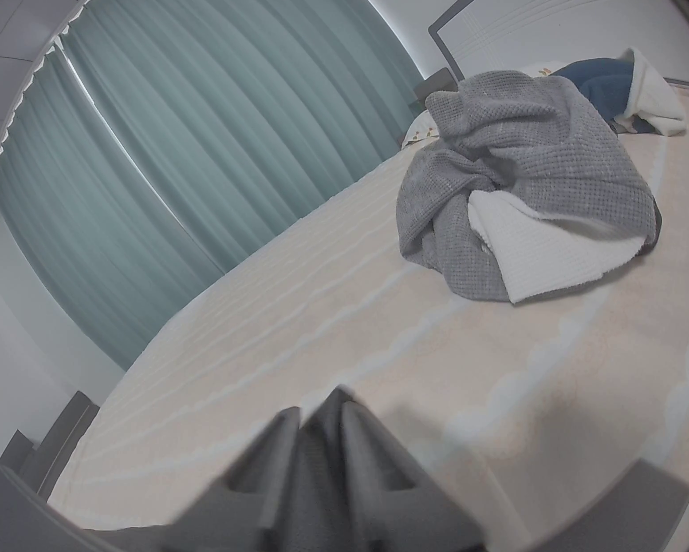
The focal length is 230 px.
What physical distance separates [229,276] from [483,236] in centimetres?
98.0

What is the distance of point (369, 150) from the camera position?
124.4cm

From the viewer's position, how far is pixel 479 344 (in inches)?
4.99

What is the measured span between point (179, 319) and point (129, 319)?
108.8cm

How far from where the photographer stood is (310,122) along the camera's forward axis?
1125mm

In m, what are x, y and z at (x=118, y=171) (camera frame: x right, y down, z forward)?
(-1.390, -0.693, 0.954)

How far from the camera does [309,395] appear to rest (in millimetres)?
163

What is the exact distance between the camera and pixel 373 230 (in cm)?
37.2

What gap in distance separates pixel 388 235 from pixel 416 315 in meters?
0.170

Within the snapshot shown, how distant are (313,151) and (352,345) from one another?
126.5 centimetres

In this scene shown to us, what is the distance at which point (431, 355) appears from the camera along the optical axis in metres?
0.140

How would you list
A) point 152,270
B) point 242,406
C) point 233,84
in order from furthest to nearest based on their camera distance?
point 152,270
point 233,84
point 242,406

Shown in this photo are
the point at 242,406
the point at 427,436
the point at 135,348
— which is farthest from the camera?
the point at 135,348

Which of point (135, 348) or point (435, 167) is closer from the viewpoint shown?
point (435, 167)

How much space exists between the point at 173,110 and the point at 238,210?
0.727 meters

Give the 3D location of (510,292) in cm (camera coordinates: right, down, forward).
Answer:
(10.1, 0.9, 12.5)

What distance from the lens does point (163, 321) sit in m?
1.420

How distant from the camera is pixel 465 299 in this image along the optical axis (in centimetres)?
16.0

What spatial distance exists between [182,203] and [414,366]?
4.948 feet

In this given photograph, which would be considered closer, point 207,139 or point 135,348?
point 207,139

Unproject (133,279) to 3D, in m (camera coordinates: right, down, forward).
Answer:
(-1.512, 0.011, 1.247)

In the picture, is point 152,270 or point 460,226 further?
point 152,270

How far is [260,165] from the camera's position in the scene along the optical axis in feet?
3.817
